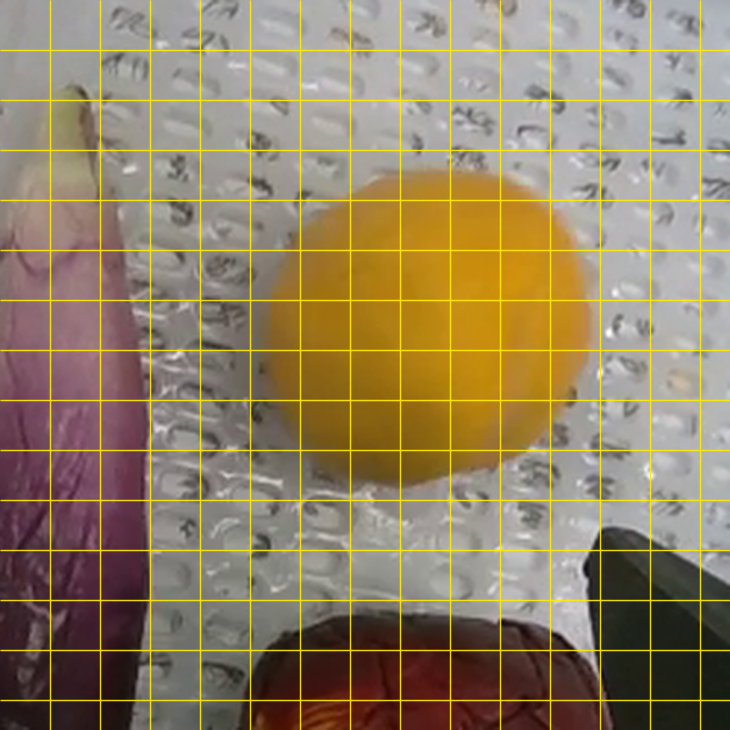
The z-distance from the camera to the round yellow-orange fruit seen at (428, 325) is 0.203 m.
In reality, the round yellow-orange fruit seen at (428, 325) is 0.062 m wide.
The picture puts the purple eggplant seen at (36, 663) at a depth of 0.190 m.
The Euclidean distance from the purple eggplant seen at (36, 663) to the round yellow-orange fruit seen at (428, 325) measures 0.088 m.
